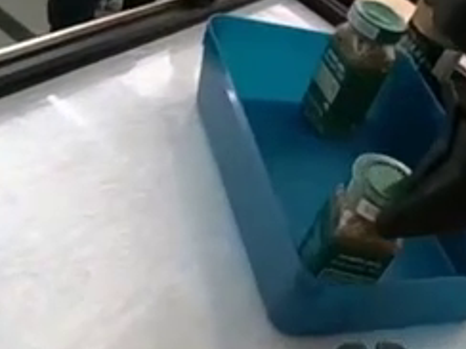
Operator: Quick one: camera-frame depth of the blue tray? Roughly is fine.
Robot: approx. 15 in
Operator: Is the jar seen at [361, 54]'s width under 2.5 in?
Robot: yes
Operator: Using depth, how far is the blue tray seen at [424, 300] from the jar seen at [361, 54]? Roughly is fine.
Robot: approx. 8 in
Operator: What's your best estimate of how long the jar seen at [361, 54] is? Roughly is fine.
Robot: approx. 4 in
